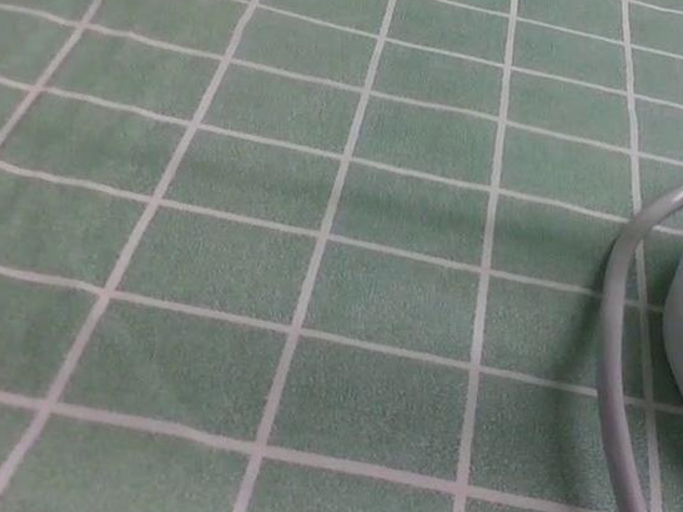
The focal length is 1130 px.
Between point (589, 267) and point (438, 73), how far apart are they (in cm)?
11.0

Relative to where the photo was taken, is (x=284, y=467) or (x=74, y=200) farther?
(x=74, y=200)

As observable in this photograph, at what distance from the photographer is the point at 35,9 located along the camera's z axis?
16.19 inches

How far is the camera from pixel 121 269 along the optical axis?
31.9 centimetres

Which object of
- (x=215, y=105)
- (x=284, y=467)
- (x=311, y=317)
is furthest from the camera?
(x=215, y=105)

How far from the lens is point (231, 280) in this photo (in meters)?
0.320

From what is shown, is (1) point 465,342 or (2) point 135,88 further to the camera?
(2) point 135,88

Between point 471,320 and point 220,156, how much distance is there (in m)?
0.099

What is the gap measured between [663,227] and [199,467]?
17.2 centimetres

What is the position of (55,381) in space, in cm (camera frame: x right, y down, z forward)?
(-6.8, 3.0, 28.8)

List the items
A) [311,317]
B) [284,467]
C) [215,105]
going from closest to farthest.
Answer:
[284,467] < [311,317] < [215,105]

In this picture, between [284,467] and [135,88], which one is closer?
[284,467]

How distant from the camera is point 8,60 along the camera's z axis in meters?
0.386

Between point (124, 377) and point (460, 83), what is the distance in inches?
7.06

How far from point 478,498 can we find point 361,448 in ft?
0.102

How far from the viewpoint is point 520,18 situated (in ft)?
1.486

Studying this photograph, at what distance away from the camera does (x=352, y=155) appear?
1.209 ft

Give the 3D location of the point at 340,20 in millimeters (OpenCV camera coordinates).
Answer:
(-1, -90, 432)

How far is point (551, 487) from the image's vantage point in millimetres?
275

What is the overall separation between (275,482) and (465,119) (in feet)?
0.551

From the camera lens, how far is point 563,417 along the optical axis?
0.292 meters

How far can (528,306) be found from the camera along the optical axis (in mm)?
323

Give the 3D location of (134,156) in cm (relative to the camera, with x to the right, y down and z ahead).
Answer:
(-6.2, -3.0, 35.6)
